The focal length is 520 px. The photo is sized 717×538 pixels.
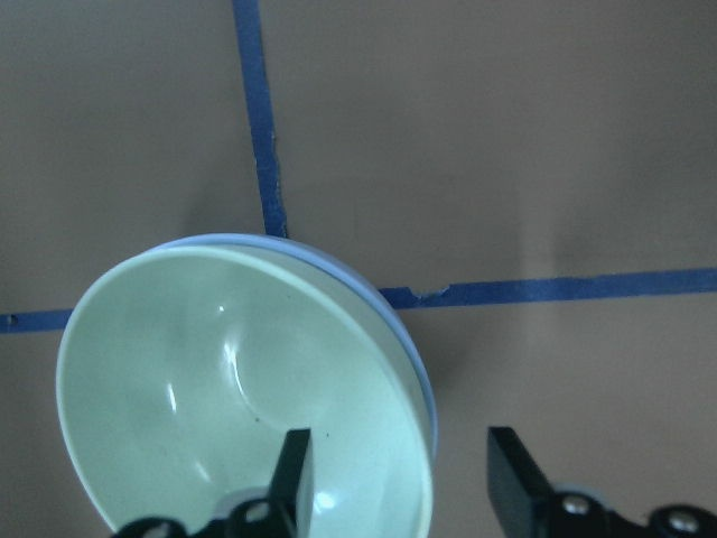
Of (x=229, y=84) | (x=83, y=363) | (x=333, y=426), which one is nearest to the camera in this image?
(x=83, y=363)

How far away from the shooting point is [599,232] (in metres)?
0.203

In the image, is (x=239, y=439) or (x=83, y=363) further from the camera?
(x=239, y=439)

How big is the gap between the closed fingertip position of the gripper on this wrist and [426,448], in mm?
11

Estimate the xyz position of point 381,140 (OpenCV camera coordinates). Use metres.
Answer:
(0.006, -0.049, 0.205)

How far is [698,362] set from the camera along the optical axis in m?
0.211

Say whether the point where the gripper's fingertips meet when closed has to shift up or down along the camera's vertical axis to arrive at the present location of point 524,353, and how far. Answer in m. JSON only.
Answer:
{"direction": "up", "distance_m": 0.023}

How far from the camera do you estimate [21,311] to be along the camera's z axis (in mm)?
247

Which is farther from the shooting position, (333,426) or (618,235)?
(333,426)

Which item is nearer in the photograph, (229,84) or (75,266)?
(229,84)

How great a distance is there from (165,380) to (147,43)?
13.7 cm

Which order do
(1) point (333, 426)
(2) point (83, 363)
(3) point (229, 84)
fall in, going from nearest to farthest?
(2) point (83, 363), (3) point (229, 84), (1) point (333, 426)

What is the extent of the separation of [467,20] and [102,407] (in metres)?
0.199

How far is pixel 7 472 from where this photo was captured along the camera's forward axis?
0.274 metres

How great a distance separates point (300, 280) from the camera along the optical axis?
6.82 inches

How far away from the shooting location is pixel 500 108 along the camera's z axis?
19.6cm

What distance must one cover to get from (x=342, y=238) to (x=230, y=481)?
11.5cm

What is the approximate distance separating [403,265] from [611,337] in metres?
0.090

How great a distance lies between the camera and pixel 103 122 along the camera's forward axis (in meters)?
0.217

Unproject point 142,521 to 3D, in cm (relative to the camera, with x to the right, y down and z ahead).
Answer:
(-4.6, 5.3, 10.7)

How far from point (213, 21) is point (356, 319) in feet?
0.423

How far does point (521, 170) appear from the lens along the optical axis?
0.659ft

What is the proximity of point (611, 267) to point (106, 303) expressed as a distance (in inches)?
7.44

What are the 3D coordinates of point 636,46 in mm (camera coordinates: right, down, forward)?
(97, -78, 185)

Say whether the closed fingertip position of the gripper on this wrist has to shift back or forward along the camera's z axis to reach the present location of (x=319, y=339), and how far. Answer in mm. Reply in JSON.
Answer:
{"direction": "forward", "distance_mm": 61}

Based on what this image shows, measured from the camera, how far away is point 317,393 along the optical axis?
0.749 feet

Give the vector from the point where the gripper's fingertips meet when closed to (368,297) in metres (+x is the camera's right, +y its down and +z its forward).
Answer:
(-0.010, -0.048, 0.038)
